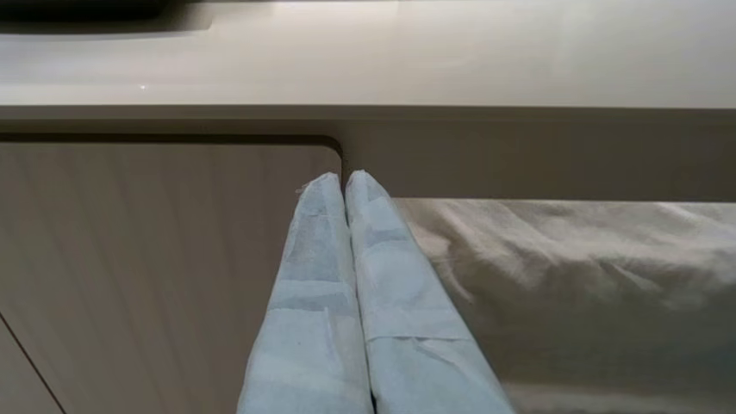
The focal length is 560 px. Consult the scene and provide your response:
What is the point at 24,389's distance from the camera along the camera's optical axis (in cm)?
74.3

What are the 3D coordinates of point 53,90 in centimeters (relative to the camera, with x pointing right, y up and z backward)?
(-27.3, 10.1, -45.7)

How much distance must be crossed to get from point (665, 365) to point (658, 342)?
0.039 metres

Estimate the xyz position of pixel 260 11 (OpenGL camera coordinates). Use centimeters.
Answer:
(-11.4, 20.7, -58.9)

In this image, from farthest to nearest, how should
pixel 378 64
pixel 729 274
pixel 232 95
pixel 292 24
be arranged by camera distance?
1. pixel 729 274
2. pixel 292 24
3. pixel 378 64
4. pixel 232 95

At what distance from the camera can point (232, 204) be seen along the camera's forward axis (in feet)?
1.689

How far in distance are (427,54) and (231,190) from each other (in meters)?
0.219

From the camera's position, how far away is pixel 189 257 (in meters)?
0.563

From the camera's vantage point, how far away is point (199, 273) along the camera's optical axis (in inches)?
22.75

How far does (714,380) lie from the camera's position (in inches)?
33.02

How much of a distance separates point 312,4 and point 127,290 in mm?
374

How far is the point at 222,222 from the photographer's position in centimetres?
53.0

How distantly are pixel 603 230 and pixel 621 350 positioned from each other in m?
0.173

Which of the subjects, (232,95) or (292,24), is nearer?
(232,95)

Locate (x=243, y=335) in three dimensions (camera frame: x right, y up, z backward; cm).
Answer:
(-14.9, -15.4, -65.3)

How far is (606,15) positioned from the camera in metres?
0.606

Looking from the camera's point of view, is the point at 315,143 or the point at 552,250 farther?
the point at 552,250

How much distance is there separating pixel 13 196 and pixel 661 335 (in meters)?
0.826

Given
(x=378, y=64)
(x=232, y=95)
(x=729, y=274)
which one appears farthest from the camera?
(x=729, y=274)

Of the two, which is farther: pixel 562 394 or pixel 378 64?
pixel 562 394

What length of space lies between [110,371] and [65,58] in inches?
16.65

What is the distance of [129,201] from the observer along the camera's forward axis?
506 millimetres

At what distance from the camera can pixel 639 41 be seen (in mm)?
562
